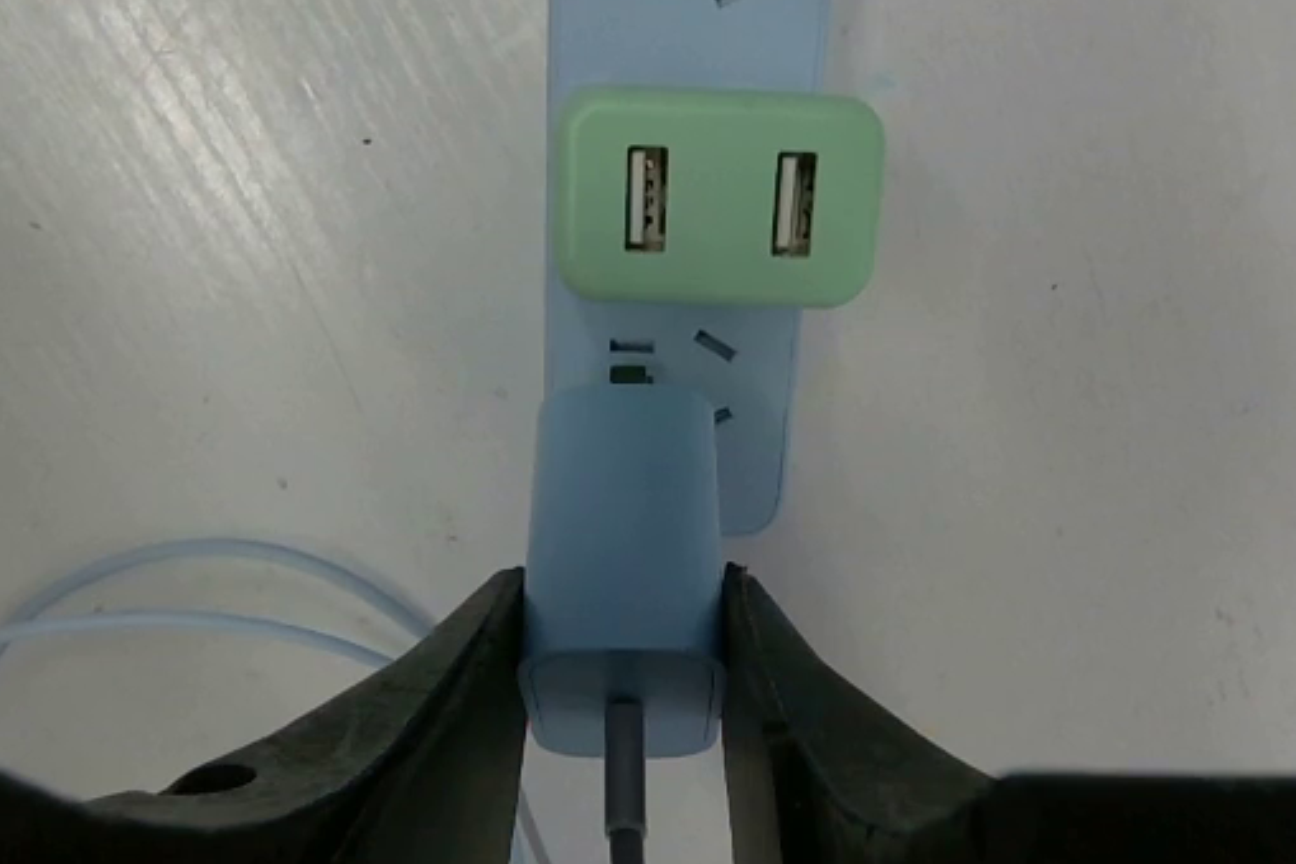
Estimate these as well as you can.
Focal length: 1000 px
I'm curious how wide the plug at (695, 194) is. Roughly is fine. Spell it out.
=> one inch
How far away from the viewer does the plug at (695, 194) sit? Roughly is fine. Spell it out.
=> five inches
